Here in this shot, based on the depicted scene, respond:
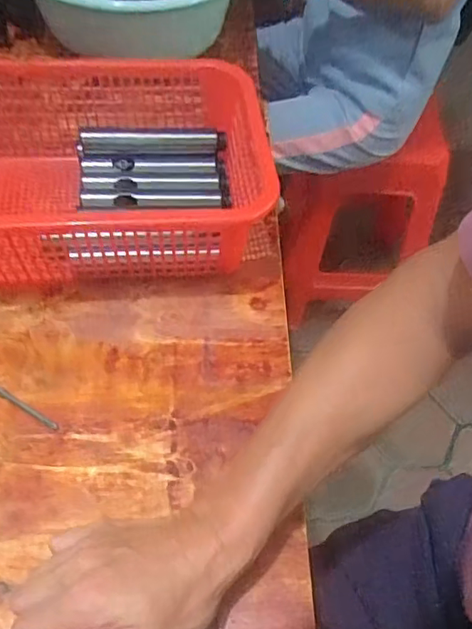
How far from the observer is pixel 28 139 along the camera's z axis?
62.8 cm

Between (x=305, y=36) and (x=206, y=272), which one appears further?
(x=305, y=36)

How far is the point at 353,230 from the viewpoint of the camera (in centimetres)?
119.9

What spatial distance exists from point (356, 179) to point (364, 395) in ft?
2.71

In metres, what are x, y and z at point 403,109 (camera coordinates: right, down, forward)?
(0.290, -0.327, 1.006)

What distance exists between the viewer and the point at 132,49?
80.7cm

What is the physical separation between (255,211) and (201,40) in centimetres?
43.2

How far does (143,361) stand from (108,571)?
217mm

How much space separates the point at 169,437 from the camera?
41.2 cm

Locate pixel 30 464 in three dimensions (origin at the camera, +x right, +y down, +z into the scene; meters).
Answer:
(-0.159, 0.119, 0.388)

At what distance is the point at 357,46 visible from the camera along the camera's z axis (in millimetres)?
950

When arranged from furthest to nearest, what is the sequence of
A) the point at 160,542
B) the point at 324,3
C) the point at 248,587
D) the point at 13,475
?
the point at 324,3, the point at 13,475, the point at 248,587, the point at 160,542

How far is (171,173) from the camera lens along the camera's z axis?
0.61m

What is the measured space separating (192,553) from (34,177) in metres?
0.49

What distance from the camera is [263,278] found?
54.4 cm

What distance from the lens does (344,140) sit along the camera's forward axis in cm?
100.7

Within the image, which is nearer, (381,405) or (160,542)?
(160,542)

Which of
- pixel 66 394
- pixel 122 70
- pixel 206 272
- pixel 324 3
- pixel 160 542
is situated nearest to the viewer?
pixel 160 542

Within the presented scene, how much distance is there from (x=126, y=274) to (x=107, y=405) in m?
0.14

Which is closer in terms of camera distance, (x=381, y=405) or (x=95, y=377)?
(x=381, y=405)

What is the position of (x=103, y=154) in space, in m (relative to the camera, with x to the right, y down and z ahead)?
(-0.136, -0.151, 0.603)

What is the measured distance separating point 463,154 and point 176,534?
1.39 meters

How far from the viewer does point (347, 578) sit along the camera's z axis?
0.48 m
